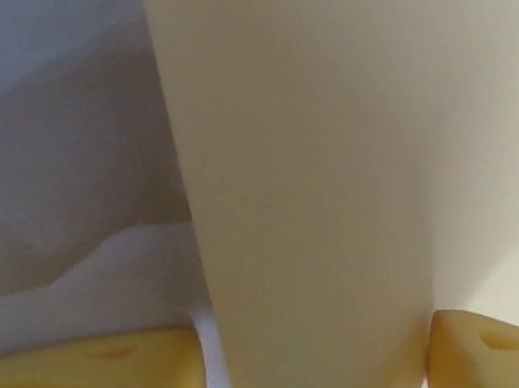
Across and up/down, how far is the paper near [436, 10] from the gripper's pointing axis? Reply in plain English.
The sideways and vertical offset from the gripper's axis to the paper near [436, 10] is 0.7 in to the right and 1.9 in up.

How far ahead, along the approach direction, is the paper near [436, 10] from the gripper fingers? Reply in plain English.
In the gripper's forward direction, the gap from the tips to the paper near [436, 10] measures 0.4 in.

